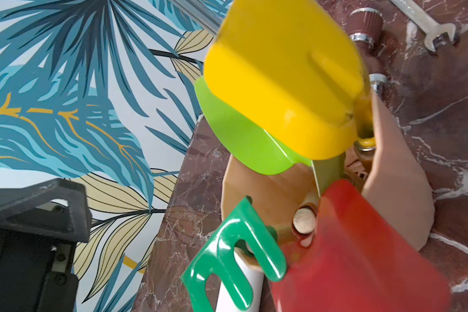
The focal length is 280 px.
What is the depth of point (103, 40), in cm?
59.3
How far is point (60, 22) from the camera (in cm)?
54.7
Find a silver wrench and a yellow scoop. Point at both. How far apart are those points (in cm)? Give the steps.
Silver wrench: at (413, 14), depth: about 29.5 cm
Yellow scoop: at (283, 62), depth: about 11.9 cm
Offset across the image: about 19.4 cm
Depth offset = 29.5 - 11.9 = 17.6 cm
Total distance = sqrt(offset across the image^2 + depth offset^2) = sqrt(19.4^2 + 17.6^2) = 26.2 cm
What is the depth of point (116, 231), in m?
0.64
